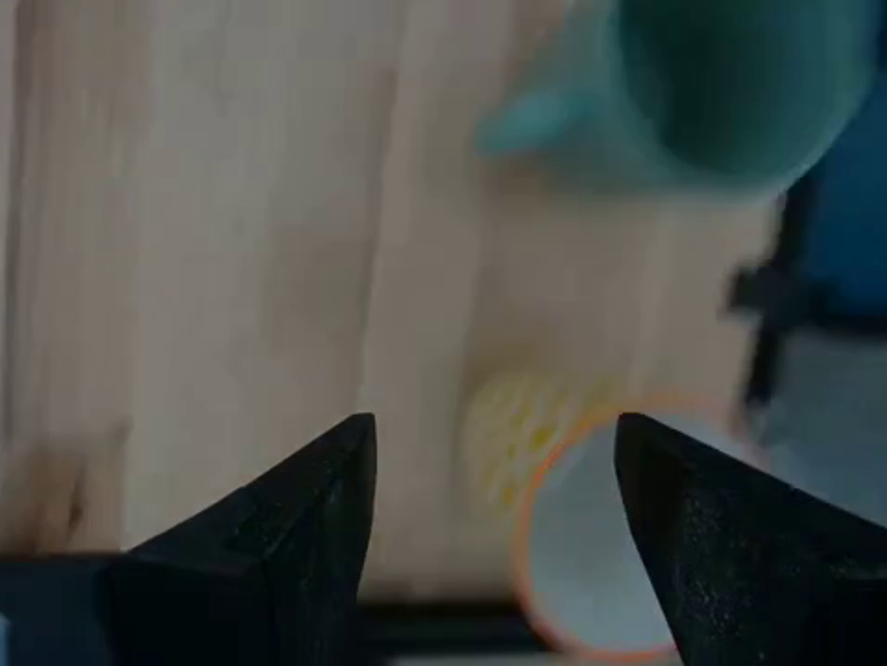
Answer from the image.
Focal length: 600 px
Compared with the green mug at (723, 74), does the cream mug at (595, 537) have more room between it and the photo's bottom edge?
A) yes B) no
B) no

Which image half, right or left, should the arm drop a lid in so it is on the other side from the green mug at (723, 74)?
A) left B) right
A) left

